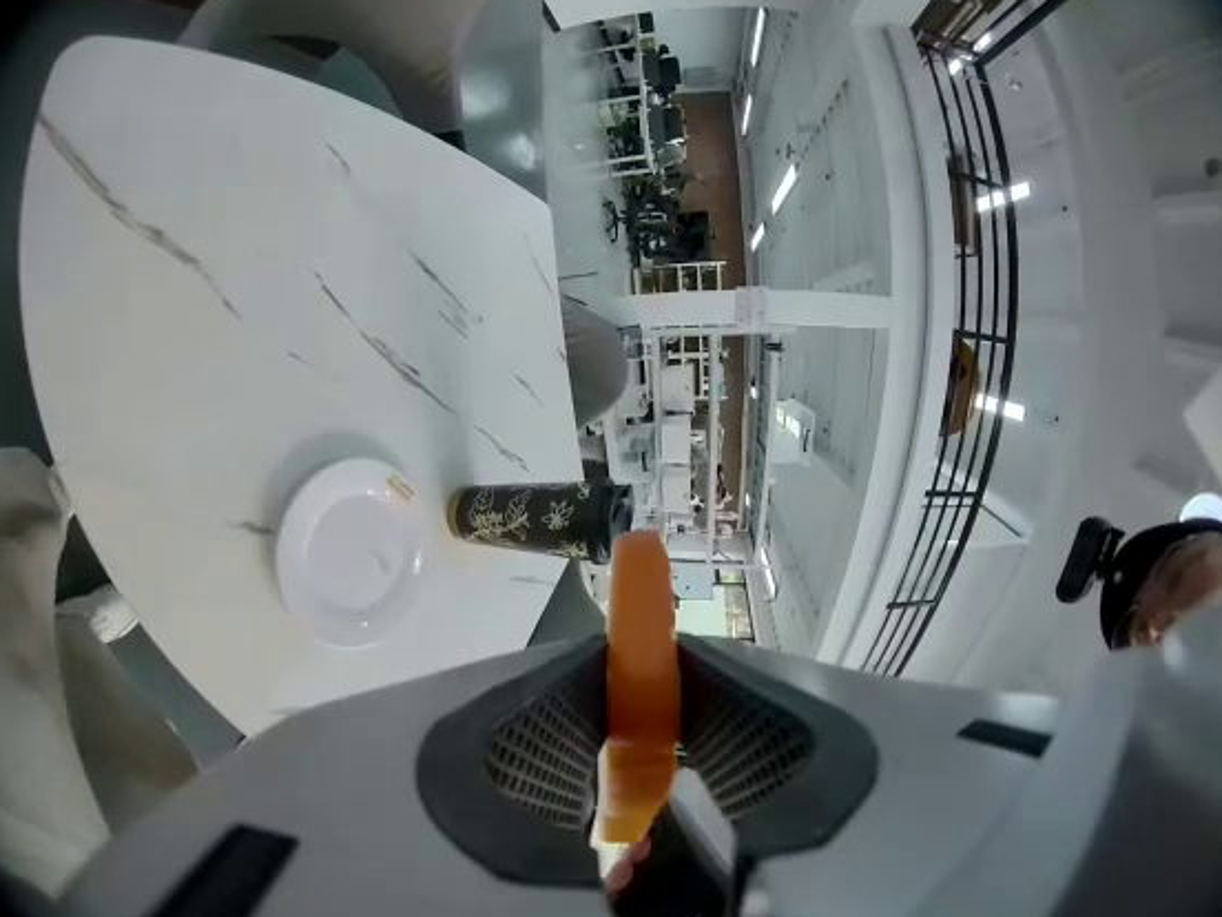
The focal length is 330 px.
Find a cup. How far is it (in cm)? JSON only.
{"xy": [534, 519], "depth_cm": 31.0}
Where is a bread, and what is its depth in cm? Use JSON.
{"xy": [638, 612], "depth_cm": 10.0}
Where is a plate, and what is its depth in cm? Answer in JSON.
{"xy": [350, 550], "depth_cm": 21.4}
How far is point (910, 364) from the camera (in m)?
1.872
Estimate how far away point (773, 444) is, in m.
2.407
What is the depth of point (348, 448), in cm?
21.8
